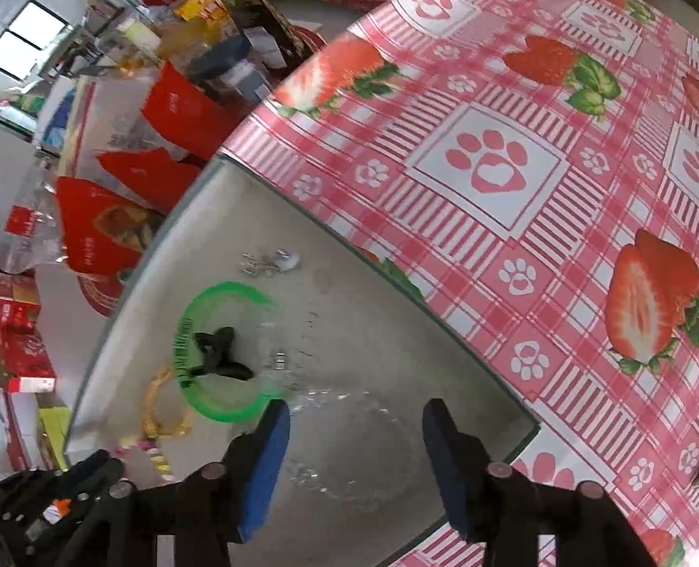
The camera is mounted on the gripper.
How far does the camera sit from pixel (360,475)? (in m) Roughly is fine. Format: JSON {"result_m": 0.14}
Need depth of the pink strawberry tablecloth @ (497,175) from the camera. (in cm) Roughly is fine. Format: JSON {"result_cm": 16}
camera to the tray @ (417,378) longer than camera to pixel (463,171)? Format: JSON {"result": false}
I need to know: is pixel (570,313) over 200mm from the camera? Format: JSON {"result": false}
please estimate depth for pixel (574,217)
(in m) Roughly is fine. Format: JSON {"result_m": 0.14}
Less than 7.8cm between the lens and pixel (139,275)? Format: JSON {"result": false}
